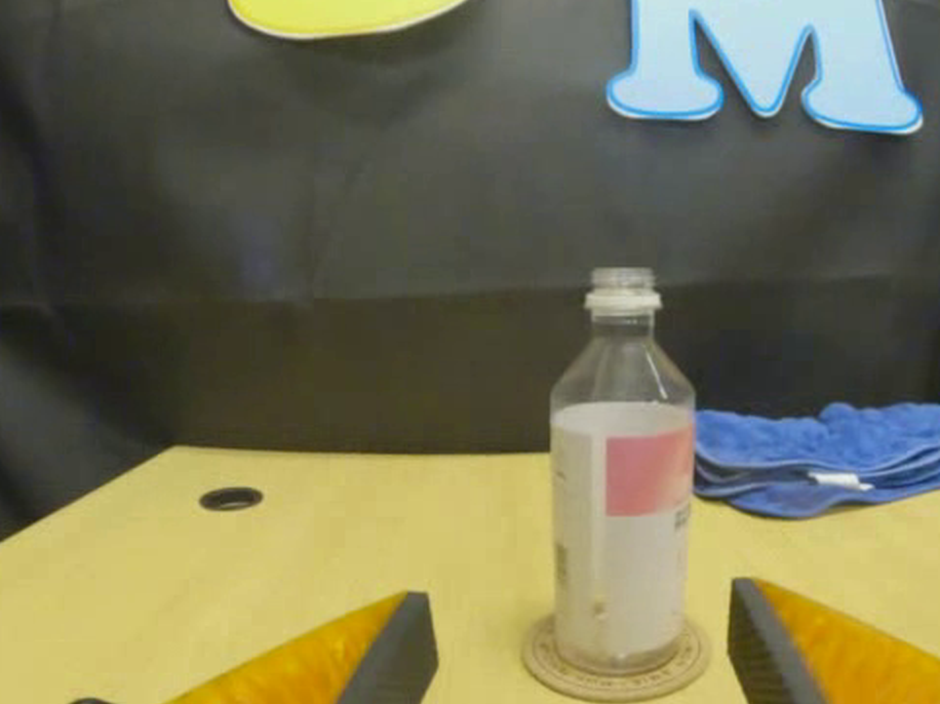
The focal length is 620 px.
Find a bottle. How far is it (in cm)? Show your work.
Pixel: (619, 408)
Opposite edges: (552, 470), (693, 470)
Size in pixels = 693 − 552 = 141 px
True size ≈ 6.0 cm
Depth = focal length × true size ÷ size in pixels = 620 × 6.0 ÷ 141 = 26.4 cm
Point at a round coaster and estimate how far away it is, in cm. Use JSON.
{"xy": [593, 687], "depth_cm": 25.1}
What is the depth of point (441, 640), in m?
0.30
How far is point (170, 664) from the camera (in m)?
0.24
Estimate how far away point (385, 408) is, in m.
0.64
